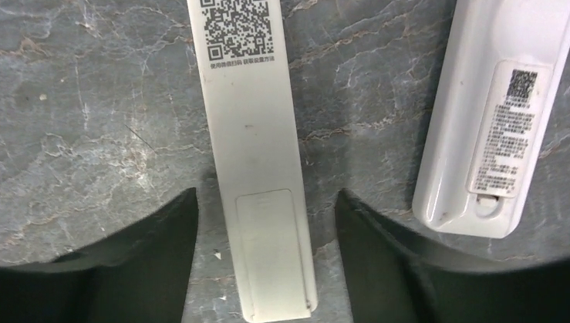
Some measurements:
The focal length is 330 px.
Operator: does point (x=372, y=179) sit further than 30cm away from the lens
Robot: No
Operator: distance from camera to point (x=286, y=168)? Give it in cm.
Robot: 14cm
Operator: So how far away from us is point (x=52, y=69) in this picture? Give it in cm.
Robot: 14cm
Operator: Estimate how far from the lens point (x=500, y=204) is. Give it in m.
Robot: 0.15m
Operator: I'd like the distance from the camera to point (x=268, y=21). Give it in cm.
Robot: 13cm
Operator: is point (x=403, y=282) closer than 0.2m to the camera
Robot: Yes
